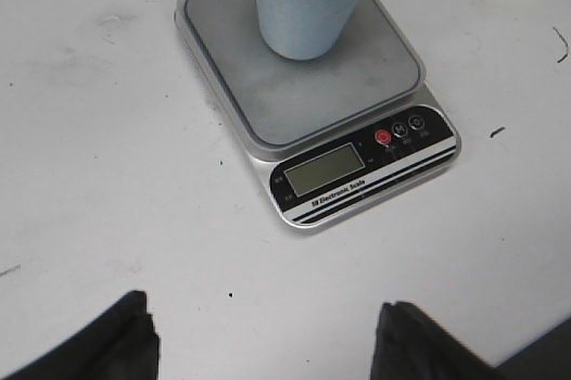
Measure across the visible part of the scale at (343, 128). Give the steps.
True size ~ 14.3 cm
Opposite edges: (231, 124), (400, 34)
Size in the image = sqrt((400 - 231)**2 + (124 - 34)**2) = 191 px
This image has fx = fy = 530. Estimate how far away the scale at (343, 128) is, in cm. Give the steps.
Distance = focal length * true size / size in the image = 530 * 14.3 / 191 = 39.7 cm
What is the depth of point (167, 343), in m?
0.335
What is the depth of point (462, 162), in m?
0.401
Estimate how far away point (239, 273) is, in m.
0.355
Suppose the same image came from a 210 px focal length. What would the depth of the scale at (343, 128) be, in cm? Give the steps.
Distance = focal length * true size / size in the image = 210 * 14.3 / 191 = 15.7 cm
